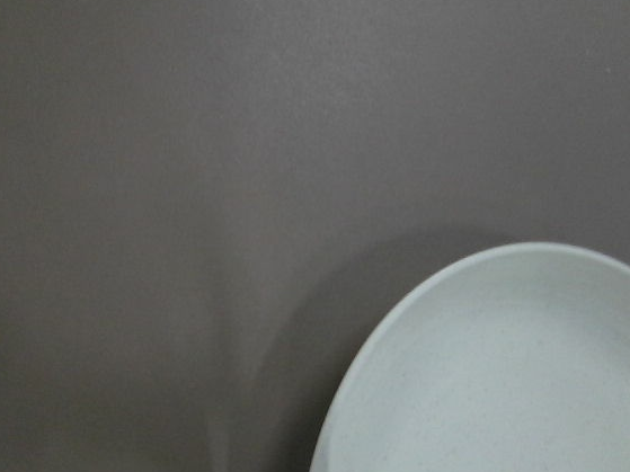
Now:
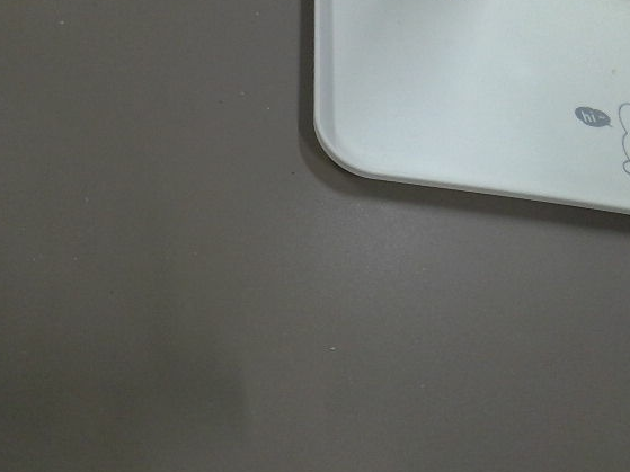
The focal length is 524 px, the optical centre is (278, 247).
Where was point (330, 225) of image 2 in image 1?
out of view
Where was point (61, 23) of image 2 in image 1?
out of view
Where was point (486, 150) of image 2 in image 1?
out of view
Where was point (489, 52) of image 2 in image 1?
out of view
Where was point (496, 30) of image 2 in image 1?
out of view
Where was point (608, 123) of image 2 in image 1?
out of view
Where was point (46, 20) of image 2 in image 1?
out of view
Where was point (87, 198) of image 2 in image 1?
out of view
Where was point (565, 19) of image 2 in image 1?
out of view
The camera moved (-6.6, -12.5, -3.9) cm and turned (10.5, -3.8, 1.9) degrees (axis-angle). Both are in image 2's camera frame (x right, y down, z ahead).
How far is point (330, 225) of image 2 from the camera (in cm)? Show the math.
Match in image 1: out of view, so can't triangulate
Estimated depth ≈ 28.7 cm
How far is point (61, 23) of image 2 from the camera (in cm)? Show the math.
Match in image 1: out of view, so can't triangulate
Estimated depth ≈ 30.2 cm
